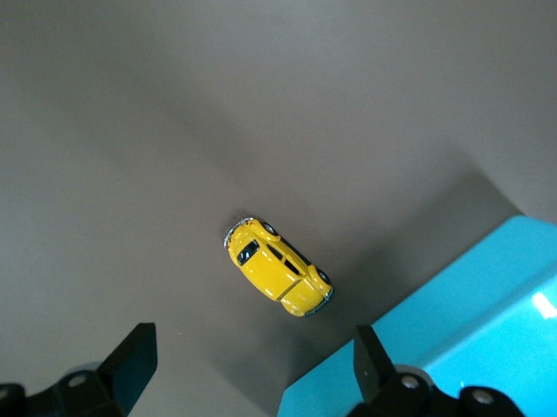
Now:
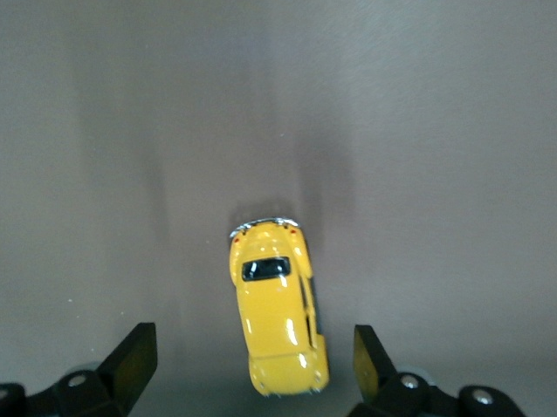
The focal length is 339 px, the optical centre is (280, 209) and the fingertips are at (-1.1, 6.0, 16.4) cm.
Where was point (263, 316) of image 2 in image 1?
[267, 277]
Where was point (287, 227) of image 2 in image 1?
[247, 222]
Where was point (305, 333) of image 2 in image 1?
[291, 272]
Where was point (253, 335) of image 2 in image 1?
[270, 291]
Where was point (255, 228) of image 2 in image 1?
[233, 234]
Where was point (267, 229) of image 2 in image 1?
[238, 230]
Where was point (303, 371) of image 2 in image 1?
[311, 289]
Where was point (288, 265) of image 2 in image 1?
[257, 243]
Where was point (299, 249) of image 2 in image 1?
[260, 230]
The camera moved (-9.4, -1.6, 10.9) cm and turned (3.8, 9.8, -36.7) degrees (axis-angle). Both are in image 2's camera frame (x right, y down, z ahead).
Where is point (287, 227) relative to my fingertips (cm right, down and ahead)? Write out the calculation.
Match in image 1: (247, 222)
Lens distortion: small
With the camera's turn undone = (247, 222) rotated by (-3.8, -9.8, 36.7) degrees = (182, 202)
Disparity in x = 182 - 287 = -105 px
Pixels from centre = 182 - 280 = -98 px
Depth = (focal length · move right - pixels from centre · move ahead) / disparity = (339 · (-9.4) - (-98) · 10.9) / (-105) = (-3186.6 - (-1068.2)) / (-105) = -2118.4 / (-105) = 20.2 cm
Right of the camera = (x - centre x) · depth / focal length = (287 - 280) · 20.2 / 339 = 0.4 cm
Down from the camera = (y - centre y) · depth / focal length = (227 - 209) · 20.2 / 339 = 1.1 cm
From the fingertips = (right, down, depth) - fingertips = (0.4, 1.1, 20.2) - (-1.1, 6.0, 16.4) = (1.5, -4.9, 3.8) cm
Is that point where the fingertips would close? no
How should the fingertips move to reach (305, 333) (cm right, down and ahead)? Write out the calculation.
Match in image 1: (291, 272)
Lens distortion: small
With the camera's turn undone = (291, 272) rotated by (-3.8, -9.8, 36.7) degrees = (188, 271)
Disparity in x = 188 - 305 = -117 px
Pixels from centre = 188 - 280 = -92 px
Depth = (focal length · move right - pixels from centre · move ahead) / disparity = (339 · (-9.4) - (-92) · 10.9) / (-117) = (-3186.6 - (-1002.8)) / (-117) = -2183.8 / (-117) = 18.7 cm
Right of the camera = (x - centre x) · depth / focal length = (305 - 280) · 18.7 / 339 = 1.4 cm
Down from the camera = (y - centre y) · depth / focal length = (333 - 209) · 18.7 / 339 = 6.8 cm
From the fingertips = (right, down, depth) - fingertips = (1.4, 6.8, 18.7) - (-1.1, 6.0, 16.4) = (2.5, 0.8, 2.3) cm
Is that point where the fingertips would close? no
